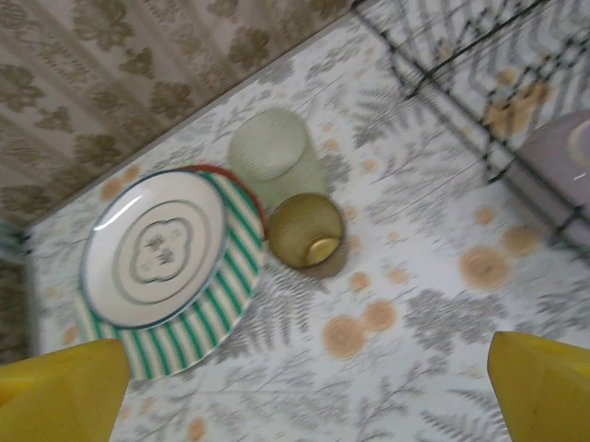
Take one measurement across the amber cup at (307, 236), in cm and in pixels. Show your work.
Physical size ≈ 7.4 cm
Endpoints: (307, 193), (307, 274)
Apparent size = 274 − 193 = 81 px
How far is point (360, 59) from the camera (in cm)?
48.5
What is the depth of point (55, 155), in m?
0.531
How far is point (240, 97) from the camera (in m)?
0.529
